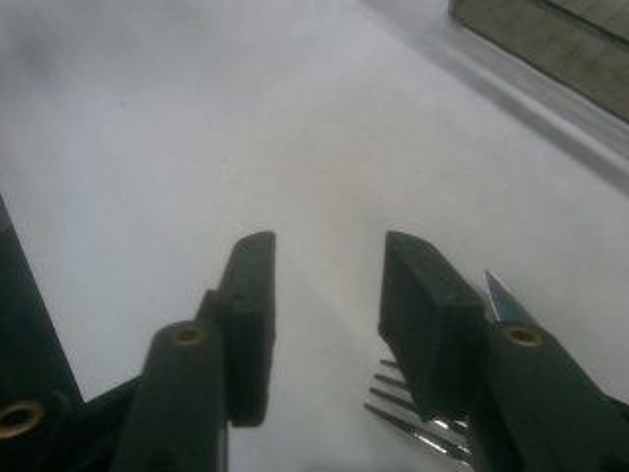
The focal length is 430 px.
Operator: how much deeper in the frame is pixel (87, 345) than pixel (230, 413)
(Unit: inches) Return JSON.
Robot: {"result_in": 4.1}
Operator: Tell me which of pixel (496, 87) and the fork located at (427, 437) is more distant from the lens. Return JSON.
Robot: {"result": "pixel (496, 87)"}
Operator: How far away from the viewer does pixel (616, 313) sit? (Unit: inches) Return JSON.
Robot: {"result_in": 5.9}
Operator: Between pixel (396, 323) and pixel (468, 168), which is further from where the shot was taken? Return JSON.
Robot: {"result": "pixel (468, 168)"}
